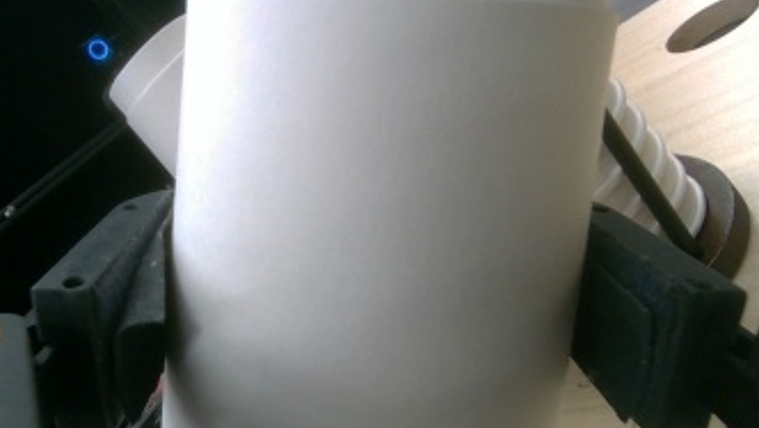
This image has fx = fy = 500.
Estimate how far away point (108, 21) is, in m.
1.570
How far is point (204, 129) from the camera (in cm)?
6.9
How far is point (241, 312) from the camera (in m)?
0.068
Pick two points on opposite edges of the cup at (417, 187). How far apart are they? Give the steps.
Actual span ~ 6.1 cm
Edge pixels: (176, 173), (589, 197)
Apparent span = sqrt((589 - 176)**2 + (197 - 173)**2) = 414 px
